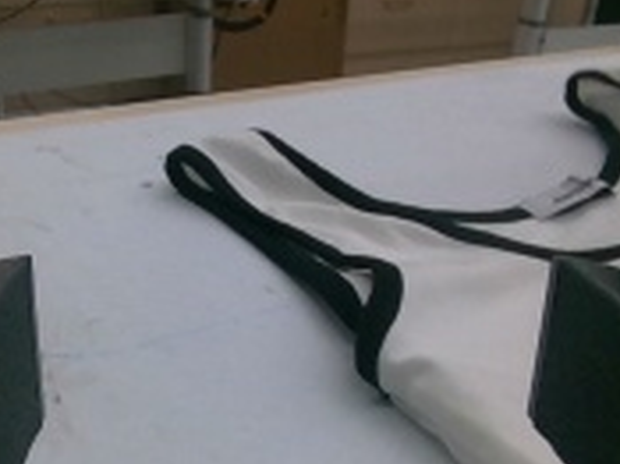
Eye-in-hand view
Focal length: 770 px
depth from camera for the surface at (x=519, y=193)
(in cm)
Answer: 36.3cm
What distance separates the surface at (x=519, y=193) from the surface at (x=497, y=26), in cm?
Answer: 244.1cm
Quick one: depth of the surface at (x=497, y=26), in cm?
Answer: 266.2cm
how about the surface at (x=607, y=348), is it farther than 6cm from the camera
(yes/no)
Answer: yes
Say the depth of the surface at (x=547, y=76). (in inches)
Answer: 22.1in
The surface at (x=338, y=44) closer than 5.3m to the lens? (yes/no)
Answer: yes
